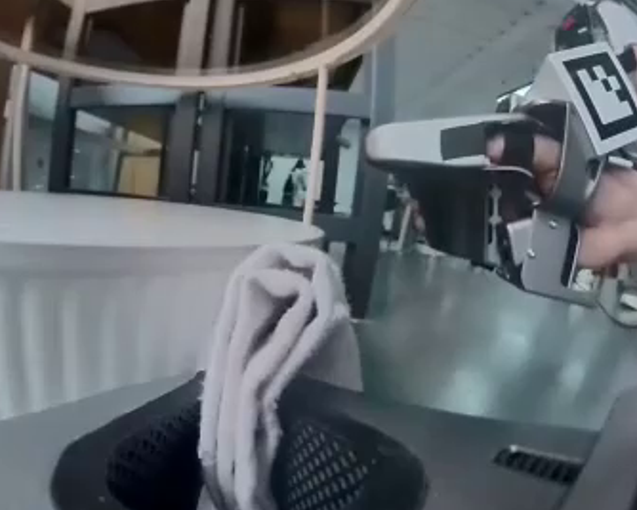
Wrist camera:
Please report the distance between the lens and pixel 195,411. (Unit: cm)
I'd say 8.3 cm.
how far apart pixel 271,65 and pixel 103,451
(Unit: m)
My estimate is 0.543 m.
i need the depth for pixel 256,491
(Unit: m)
About 0.081 m.
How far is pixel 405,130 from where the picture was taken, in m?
About 0.187 m from the camera.
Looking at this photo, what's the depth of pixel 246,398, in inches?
It's about 3.2 in away.
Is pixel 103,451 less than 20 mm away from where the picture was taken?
no
